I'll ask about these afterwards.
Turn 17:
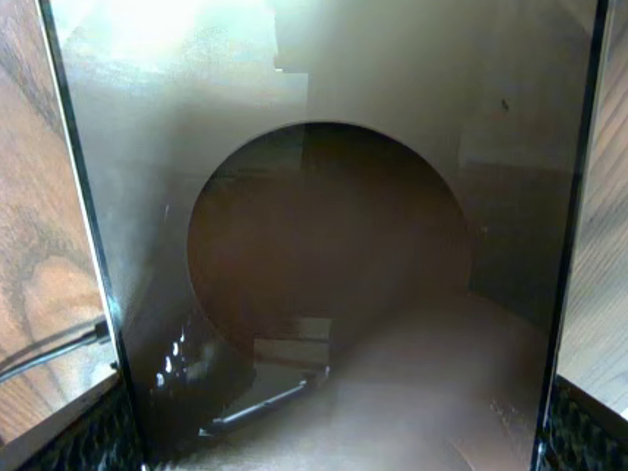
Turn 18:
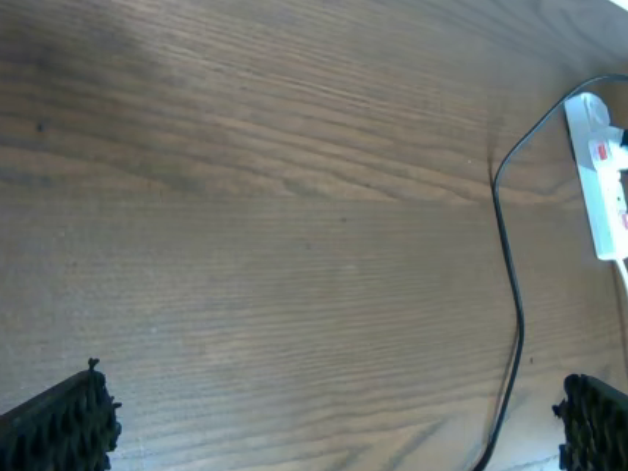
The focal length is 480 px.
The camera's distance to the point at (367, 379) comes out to 0.35 metres.
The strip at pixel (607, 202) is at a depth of 0.55 metres.
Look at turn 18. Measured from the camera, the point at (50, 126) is 0.27 metres away.
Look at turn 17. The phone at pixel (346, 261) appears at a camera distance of 0.08 metres.
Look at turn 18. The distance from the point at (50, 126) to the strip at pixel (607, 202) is 0.57 metres.
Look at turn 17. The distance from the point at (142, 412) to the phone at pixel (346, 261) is 0.05 metres.
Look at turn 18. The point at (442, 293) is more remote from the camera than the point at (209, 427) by 0.12 metres.
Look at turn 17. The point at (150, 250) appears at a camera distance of 0.08 metres.
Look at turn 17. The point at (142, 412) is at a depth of 0.09 metres.
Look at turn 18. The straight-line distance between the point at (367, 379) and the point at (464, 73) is 0.33 metres.
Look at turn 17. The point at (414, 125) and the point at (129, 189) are 0.05 metres apart.
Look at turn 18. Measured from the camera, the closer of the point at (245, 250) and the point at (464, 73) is the point at (245, 250).
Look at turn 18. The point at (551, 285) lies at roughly 0.50 metres from the camera.
